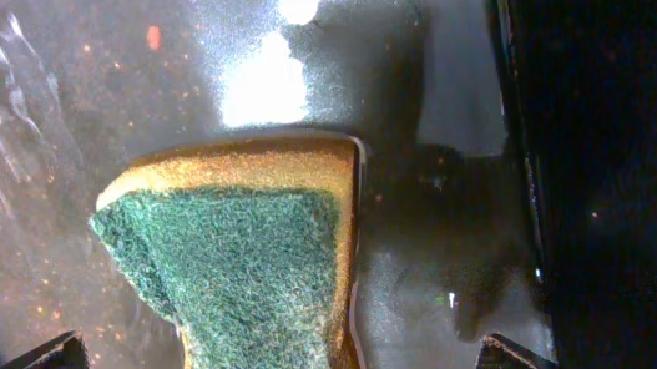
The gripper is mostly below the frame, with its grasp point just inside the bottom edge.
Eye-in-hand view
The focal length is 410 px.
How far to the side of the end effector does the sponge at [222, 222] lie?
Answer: 1.2 centimetres left.
